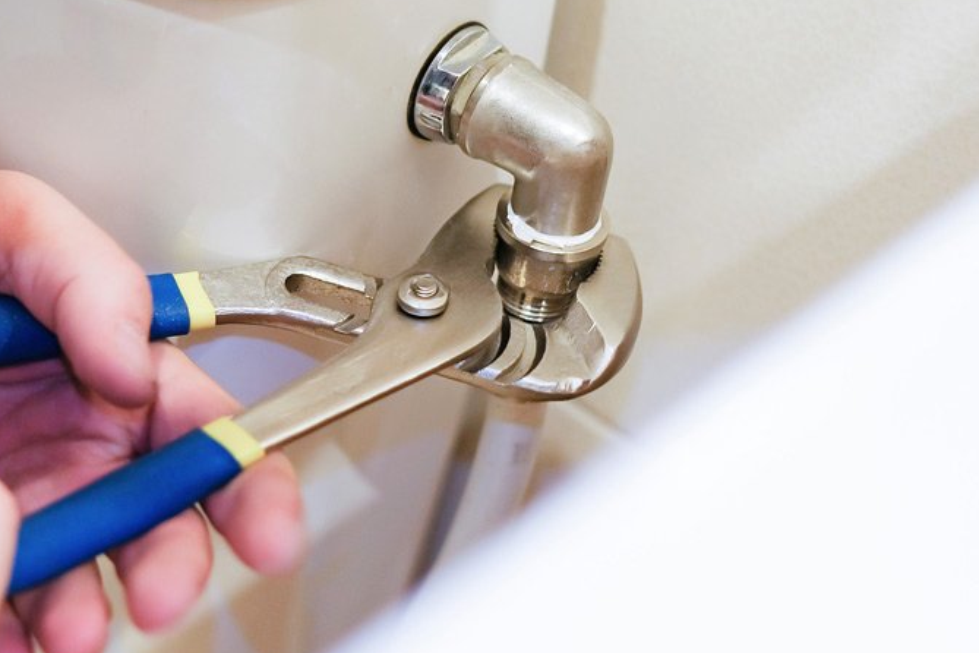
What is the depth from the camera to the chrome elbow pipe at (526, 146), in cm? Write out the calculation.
Opposite edges: (456, 31), (592, 274)
Actual size across the line of sight: about 7.5 cm
Size in the image = sqrt((592 - 456)^2 + (274 - 31)^2) = 278 px
Focal length: about 1570 px
Depth = focal length * actual size / size in the image = 1570 * 7.5 / 278 = 42.4 cm
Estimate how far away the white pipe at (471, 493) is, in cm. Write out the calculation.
Opposite edges: (485, 395), (423, 583)
Actual size across the line of sight: about 6.4 cm
Size in the image = sqrt((485 - 423)^2 + (583 - 395)^2) = 198 px
Depth = focal length * actual size / size in the image = 1570 * 6.4 / 198 = 50.7 cm
